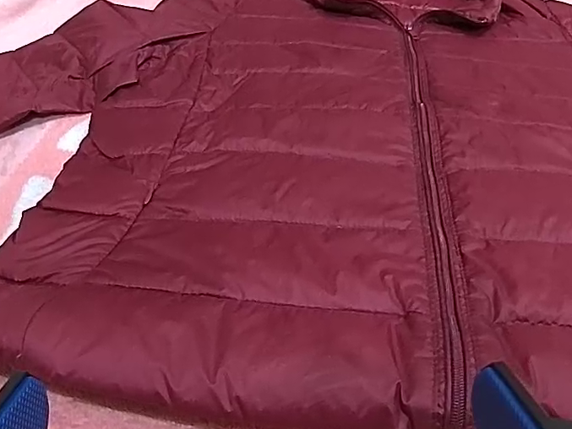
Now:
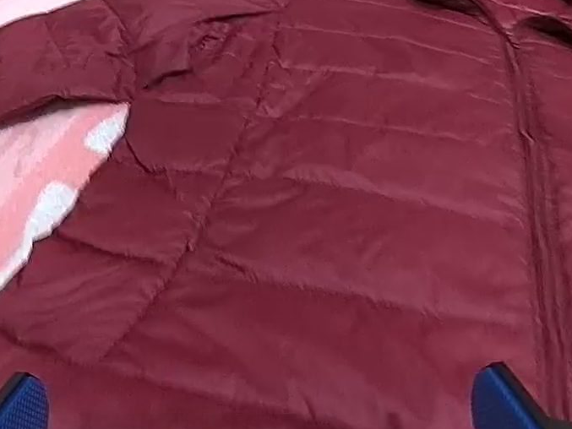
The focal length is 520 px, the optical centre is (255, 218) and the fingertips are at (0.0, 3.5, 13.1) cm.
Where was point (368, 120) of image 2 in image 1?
[282, 104]
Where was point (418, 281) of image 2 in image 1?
[322, 206]
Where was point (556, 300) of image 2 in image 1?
[442, 211]
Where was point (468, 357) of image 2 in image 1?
[362, 250]
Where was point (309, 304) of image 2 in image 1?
[237, 227]
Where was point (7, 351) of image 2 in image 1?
[6, 289]
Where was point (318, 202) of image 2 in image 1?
[242, 162]
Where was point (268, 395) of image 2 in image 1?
[209, 286]
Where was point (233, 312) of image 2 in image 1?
[180, 238]
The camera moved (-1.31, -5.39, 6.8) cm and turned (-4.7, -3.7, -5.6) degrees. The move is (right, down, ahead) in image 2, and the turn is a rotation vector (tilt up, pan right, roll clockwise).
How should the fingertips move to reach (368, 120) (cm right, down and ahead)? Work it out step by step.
Match in image 1: (282, 104)
Lens distortion: small
Without the rotation = (282, 104) rotated by (4.7, 3.7, 5.6) degrees = (330, 63)
Parallax in y = 63 - 120 = -57 px
Pixels from centre = 63 - 218 = -155 px
Depth = (focal length × move down - pixels from centre × move ahead) / parallax = (520 × (-5.39) - (-155) × 6.8) / (-57) = (-2802.8 - (-1054)) / (-57) = -1748.8 / (-57) = 30.7 cm
Right of the camera ≈ 6.8 cm
Down from the camera ≈ -6.0 cm
From the fingertips = (right, down, depth) - fingertips = (6.8, -6.0, 30.7) - (0.0, 3.5, 13.1) = (6.8, -9.5, 17.6) cm
Between the fingers? no
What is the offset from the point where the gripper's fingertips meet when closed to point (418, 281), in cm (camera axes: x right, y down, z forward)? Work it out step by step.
Match in image 1: (322, 206)
Lens distortion: small
Without the rotation = (322, 206) rotated by (4.7, 3.7, 5.6) degrees = (360, 171)
Parallax in y = 171 - 281 = -110 px
Pixels from centre = 171 - 218 = -47 px
Depth = (focal length × move down - pixels from centre × move ahead) / parallax = (520 × (-5.39) - (-47) × 6.8) / (-110) = (-2802.8 - (-319.6)) / (-110) = -2483.2 / (-110) = 22.6 cm
Right of the camera ≈ 7.3 cm
Down from the camera ≈ 2.8 cm
From the fingertips = (right, down, depth) - fingertips = (7.3, 2.8, 22.6) - (0.0, 3.5, 13.1) = (7.3, -0.7, 9.5) cm
Between the fingers? no
